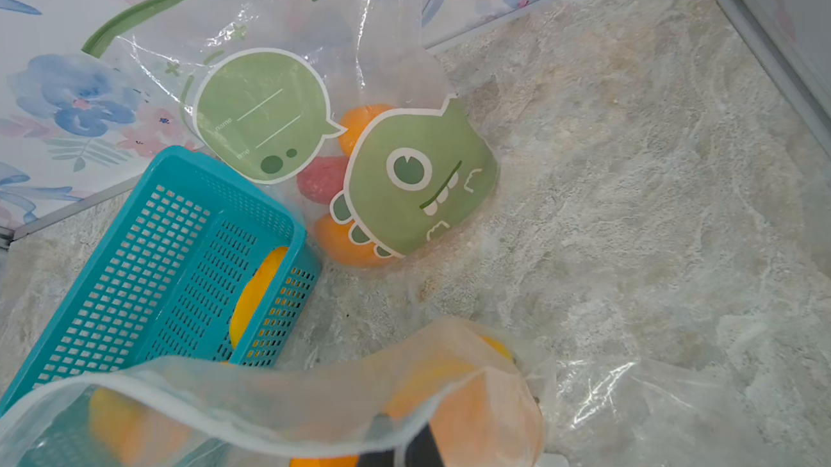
Prompt: Before grasping the bag at x=307, y=85, should you move the gripper right?
a) No b) Yes
Response: a

Prompt: Going 20 in along the direction the fingers point: short of the bag at x=307, y=85 still?
a) No b) Yes
Response: a

